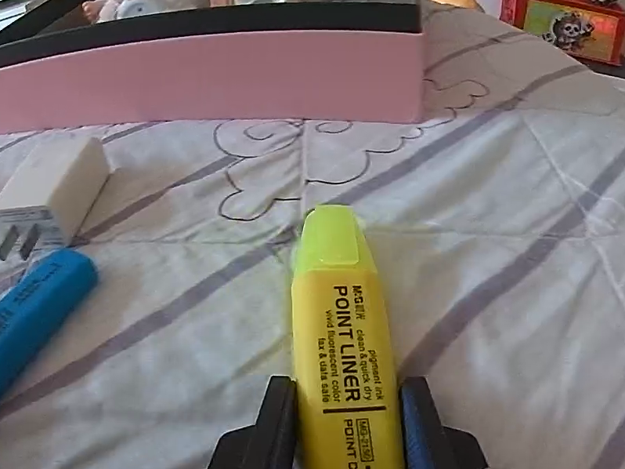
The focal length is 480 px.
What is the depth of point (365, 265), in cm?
13.2
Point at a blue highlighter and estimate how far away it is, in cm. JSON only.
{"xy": [1, 339], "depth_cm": 12.3}
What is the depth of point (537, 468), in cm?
10.7
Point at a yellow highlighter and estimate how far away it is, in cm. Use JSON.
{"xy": [346, 347], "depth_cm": 11.5}
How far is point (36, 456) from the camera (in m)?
0.110
